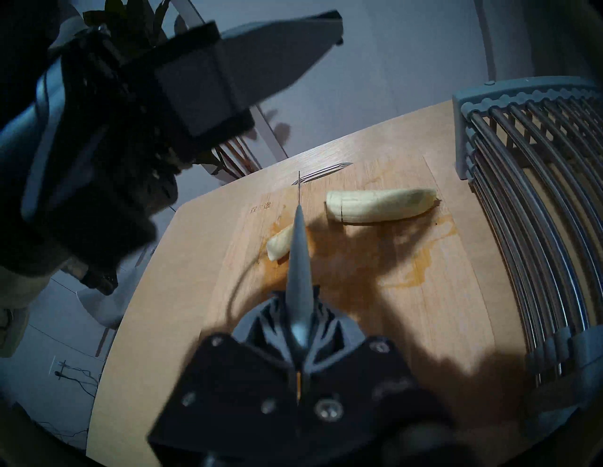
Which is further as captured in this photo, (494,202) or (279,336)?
(494,202)

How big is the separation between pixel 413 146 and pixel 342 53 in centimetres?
122.5

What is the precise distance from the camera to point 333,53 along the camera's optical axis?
1.141 m

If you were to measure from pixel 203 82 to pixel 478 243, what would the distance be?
219 mm

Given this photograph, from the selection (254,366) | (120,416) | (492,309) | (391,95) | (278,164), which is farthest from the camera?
(391,95)

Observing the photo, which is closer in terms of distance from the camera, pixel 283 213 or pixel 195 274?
pixel 283 213

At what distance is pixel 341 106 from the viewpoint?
1370mm

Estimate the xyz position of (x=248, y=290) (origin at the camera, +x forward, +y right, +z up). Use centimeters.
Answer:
(24.3, -5.4, -6.1)

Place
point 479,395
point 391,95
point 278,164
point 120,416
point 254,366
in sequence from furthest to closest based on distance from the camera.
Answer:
point 391,95 > point 278,164 > point 120,416 > point 479,395 > point 254,366

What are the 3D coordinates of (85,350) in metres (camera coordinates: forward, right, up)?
(1.421, -1.657, -0.907)

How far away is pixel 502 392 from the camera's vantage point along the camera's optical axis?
10.0cm

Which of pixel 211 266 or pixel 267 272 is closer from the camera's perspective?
pixel 267 272

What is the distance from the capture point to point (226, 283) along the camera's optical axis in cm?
26.6

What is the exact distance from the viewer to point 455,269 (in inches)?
6.24

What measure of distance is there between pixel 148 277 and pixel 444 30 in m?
1.480

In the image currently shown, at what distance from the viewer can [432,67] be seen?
3.254 feet

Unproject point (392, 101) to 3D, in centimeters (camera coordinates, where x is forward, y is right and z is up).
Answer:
(130.9, 57.3, 80.4)

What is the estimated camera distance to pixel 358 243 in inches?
8.41

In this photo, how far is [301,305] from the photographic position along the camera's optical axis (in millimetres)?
95

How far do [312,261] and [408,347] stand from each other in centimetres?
11.2

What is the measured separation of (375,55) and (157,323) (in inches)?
59.41

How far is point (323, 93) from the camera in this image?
1.318 meters

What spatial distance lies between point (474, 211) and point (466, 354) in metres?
0.133
